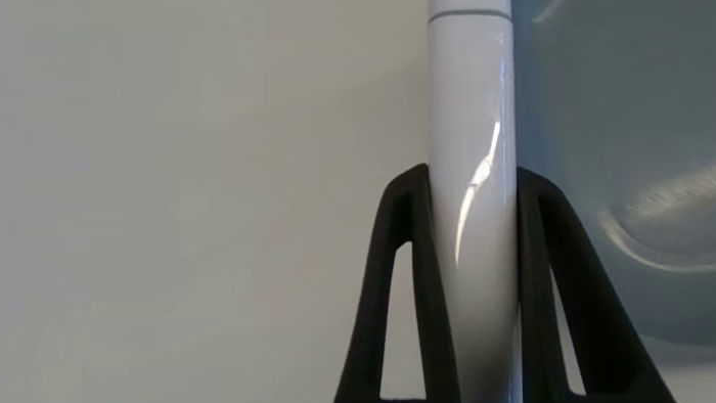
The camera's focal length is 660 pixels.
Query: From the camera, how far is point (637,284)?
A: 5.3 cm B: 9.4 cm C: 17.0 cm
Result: C
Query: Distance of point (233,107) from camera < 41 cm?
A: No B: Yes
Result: B
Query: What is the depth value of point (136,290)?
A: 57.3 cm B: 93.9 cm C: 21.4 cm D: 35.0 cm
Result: C
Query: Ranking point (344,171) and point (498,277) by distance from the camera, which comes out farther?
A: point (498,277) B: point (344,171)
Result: B
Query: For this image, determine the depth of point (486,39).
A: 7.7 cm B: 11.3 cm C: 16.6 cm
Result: B
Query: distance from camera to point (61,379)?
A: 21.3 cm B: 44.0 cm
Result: A
